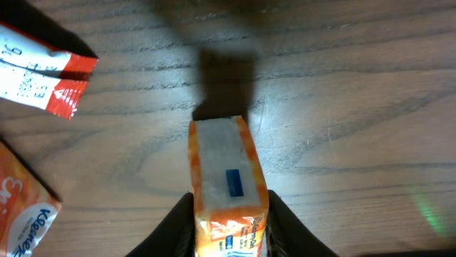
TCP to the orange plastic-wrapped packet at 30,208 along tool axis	2.9 cm.
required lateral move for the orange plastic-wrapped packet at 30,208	Left.
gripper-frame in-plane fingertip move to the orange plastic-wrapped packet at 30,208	Left 11.3 cm; down 2.7 cm.
